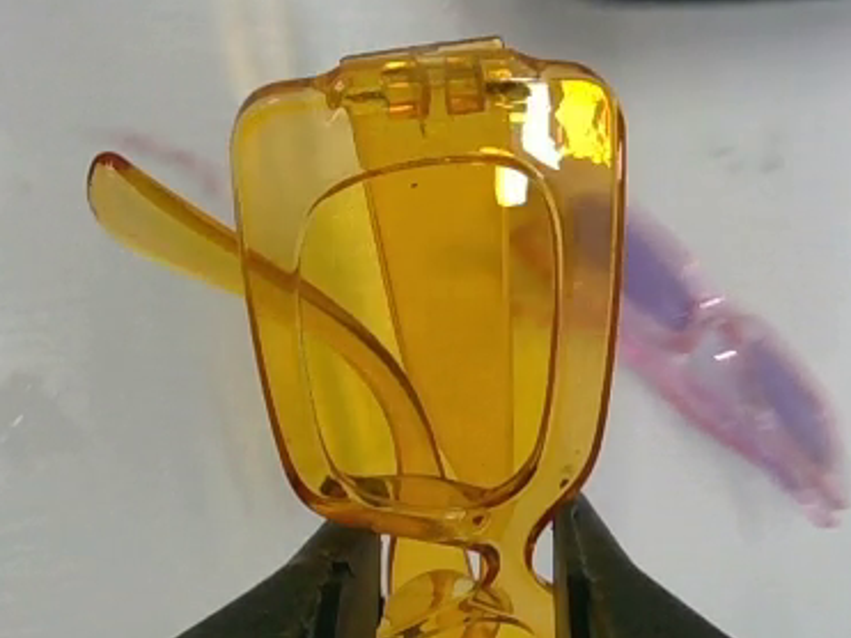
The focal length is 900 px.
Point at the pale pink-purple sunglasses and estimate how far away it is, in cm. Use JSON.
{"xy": [730, 356], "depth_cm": 27.5}
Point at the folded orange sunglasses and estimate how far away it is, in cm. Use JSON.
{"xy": [432, 299], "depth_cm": 11.8}
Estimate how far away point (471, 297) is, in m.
0.119
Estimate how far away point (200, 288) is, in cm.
23.0
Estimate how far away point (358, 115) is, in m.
0.107
